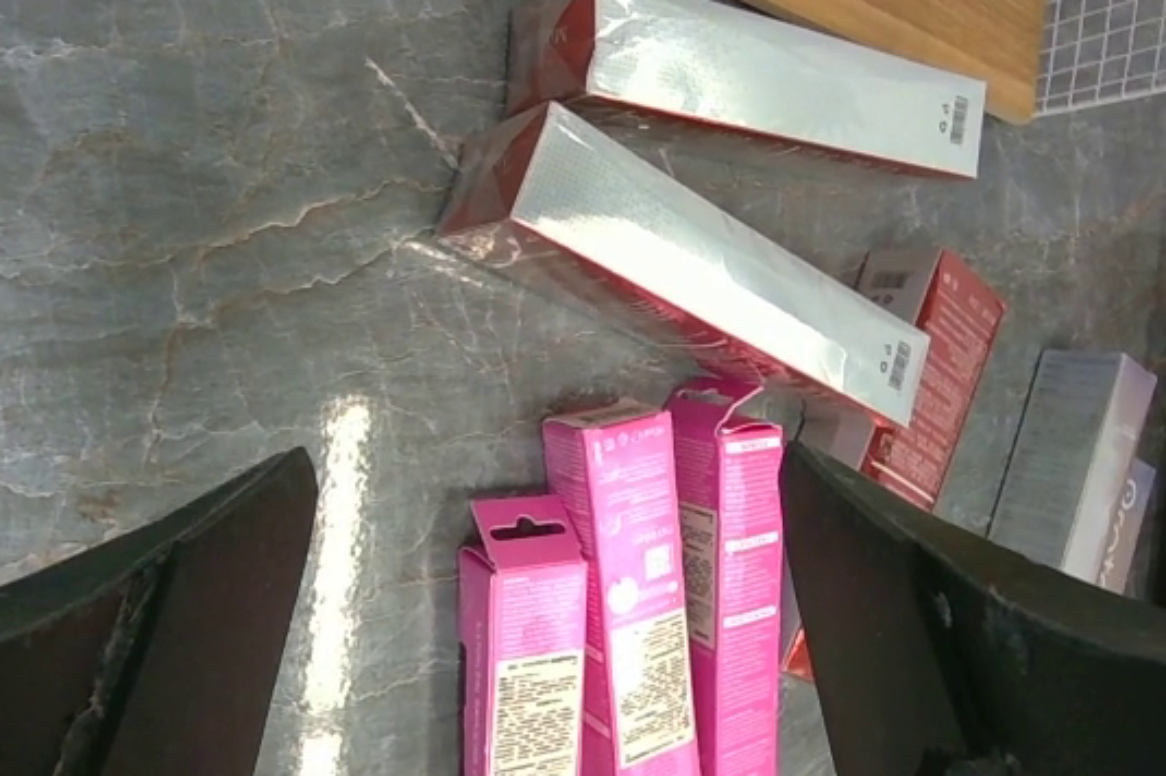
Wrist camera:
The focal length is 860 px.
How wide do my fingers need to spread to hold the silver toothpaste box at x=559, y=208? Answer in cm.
5.1 centimetres
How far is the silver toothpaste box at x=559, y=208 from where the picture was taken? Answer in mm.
248 millimetres
